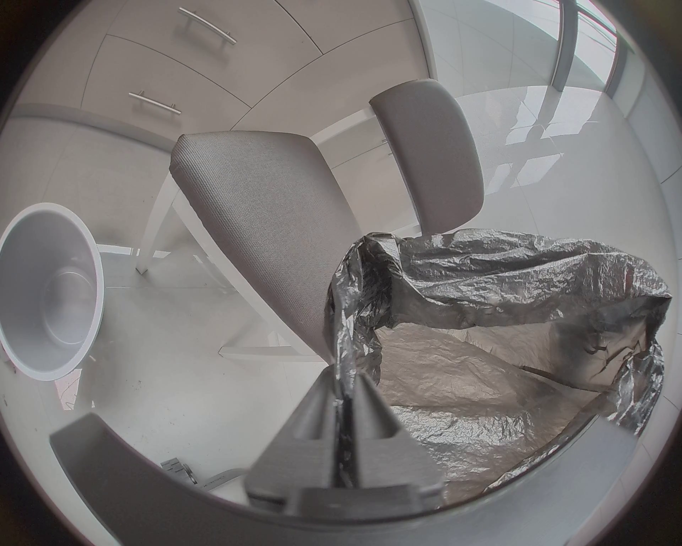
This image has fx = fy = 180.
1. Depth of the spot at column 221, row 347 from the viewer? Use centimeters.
around 48.7 centimeters
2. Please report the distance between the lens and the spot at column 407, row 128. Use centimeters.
around 33.7 centimeters
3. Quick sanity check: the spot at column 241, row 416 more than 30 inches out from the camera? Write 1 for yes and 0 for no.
0
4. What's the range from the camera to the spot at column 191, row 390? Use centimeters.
around 36.3 centimeters
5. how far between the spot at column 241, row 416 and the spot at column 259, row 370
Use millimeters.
around 174 millimeters
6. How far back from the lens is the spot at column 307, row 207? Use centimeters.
around 26.3 centimeters
